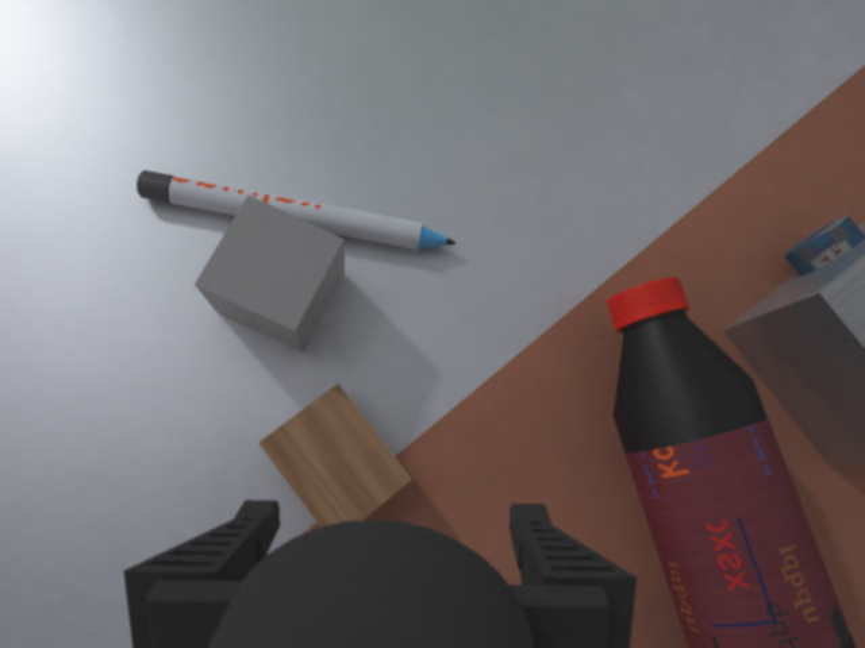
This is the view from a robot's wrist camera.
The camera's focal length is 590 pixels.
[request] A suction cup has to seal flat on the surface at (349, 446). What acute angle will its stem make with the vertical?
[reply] 0 deg
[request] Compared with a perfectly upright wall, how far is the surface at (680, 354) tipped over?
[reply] 61 deg
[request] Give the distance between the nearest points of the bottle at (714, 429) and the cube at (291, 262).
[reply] 10.9 centimetres
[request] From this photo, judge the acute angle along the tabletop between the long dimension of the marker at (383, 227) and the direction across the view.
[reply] 8 deg
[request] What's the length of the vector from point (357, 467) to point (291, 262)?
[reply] 8.0 centimetres
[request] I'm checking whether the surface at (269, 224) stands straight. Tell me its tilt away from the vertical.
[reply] 90 deg
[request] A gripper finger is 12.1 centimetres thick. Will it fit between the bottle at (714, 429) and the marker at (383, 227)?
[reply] nope
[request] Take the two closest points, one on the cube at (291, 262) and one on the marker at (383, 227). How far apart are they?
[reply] 0.5 centimetres
